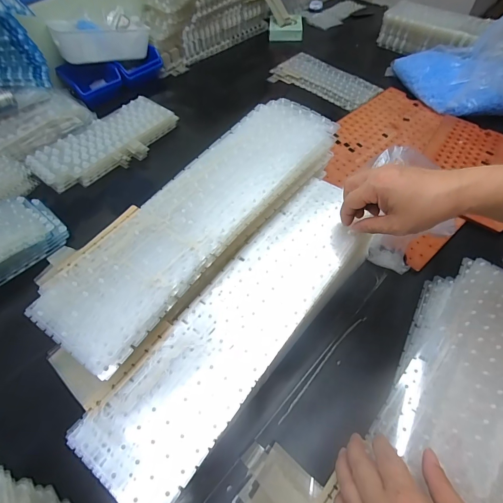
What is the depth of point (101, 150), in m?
0.67
